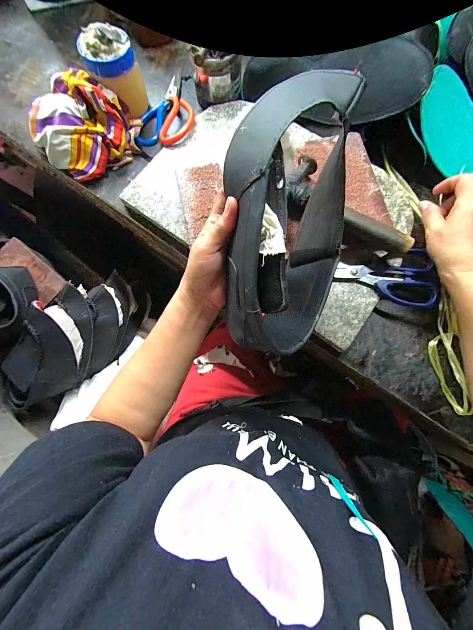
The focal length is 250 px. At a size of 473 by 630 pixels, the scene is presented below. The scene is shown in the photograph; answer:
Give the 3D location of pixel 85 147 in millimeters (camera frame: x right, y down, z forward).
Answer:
(-234, -261, 384)

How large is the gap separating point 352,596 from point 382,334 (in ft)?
0.902

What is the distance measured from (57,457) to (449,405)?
1.447 ft

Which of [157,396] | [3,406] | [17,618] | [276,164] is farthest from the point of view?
[3,406]

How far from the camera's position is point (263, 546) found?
0.178m

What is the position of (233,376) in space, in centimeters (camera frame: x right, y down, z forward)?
(-0.6, 12.5, 49.9)

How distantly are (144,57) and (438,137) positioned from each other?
1.764 feet

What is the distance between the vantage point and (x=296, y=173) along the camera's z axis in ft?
1.089

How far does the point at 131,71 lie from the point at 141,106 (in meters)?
0.045

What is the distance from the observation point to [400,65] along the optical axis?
331 millimetres

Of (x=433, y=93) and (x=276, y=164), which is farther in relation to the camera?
(x=433, y=93)

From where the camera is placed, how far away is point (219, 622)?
0.127 meters

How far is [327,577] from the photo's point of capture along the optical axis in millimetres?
166

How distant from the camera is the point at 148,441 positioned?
1.045ft

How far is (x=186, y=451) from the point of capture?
23.0 cm

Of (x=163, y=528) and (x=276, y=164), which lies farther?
(x=276, y=164)

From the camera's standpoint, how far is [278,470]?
0.861 feet

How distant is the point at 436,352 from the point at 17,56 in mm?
899

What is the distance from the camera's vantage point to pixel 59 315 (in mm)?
460

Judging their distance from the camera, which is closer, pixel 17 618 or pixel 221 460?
pixel 17 618

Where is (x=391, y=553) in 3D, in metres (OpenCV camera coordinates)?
(0.119, 0.183, 0.190)

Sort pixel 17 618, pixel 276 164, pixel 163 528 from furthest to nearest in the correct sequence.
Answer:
1. pixel 276 164
2. pixel 163 528
3. pixel 17 618

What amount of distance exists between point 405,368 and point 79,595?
14.86 inches
